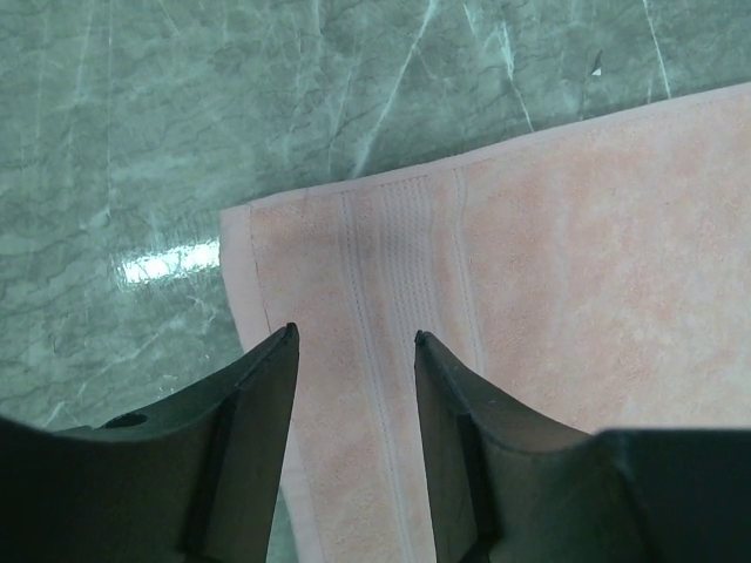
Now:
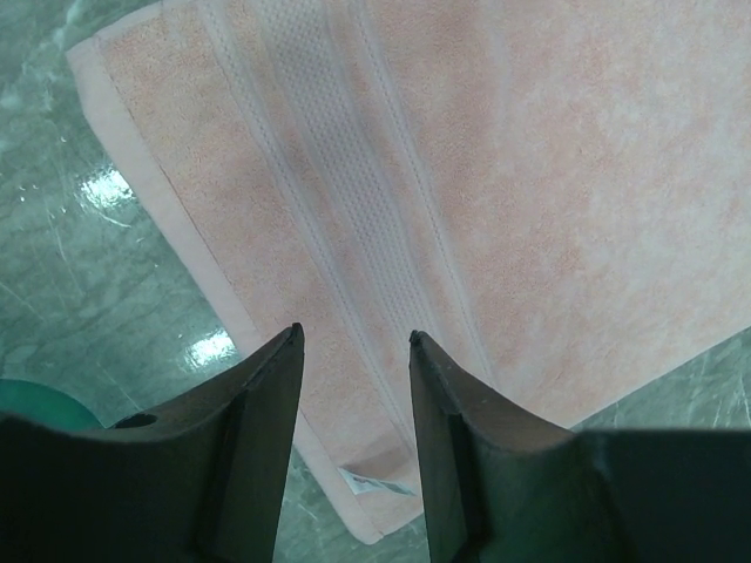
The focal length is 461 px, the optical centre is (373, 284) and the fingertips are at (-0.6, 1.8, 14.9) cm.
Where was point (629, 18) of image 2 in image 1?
[669, 262]
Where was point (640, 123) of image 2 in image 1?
[671, 346]
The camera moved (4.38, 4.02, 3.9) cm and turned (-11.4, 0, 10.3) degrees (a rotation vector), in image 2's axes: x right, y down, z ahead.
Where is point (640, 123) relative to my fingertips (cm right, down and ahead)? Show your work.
In image 1: (671, 346)
Lens distortion: small
Corrected for the turn = (671, 346) rotated by (11.4, 0, -10.3) degrees = (670, 200)
Disparity in y = 200 - 123 = 77 px
Pixels from centre = 200 - 284 = -84 px
Depth = (focal length · move down - pixels from centre · move ahead) / disparity = (461 · 4.02 - (-84) · 3.9) / 77 = (1853.22 - (-327.6)) / 77 = 2180.82 / 77 = 28.3 cm
Right of the camera ≈ 16.6 cm
Down from the camera ≈ -10.0 cm
From the fingertips = (right, down, depth) - fingertips = (16.6, -10.0, 28.3) - (-0.6, 1.8, 14.9) = (17.2, -11.8, 13.4) cm
Between the fingers? no
